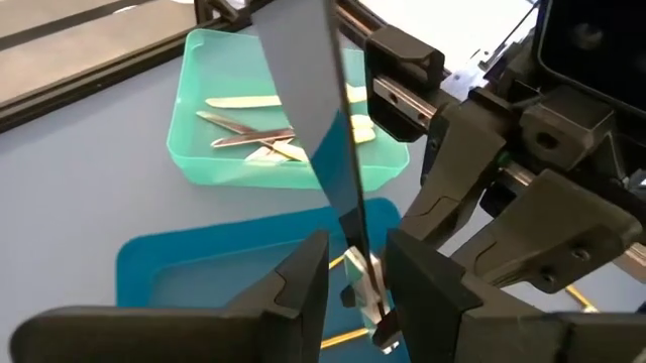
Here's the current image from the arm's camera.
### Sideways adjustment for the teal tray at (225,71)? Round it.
left 14 cm

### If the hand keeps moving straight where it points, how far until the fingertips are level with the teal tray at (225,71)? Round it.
36 cm

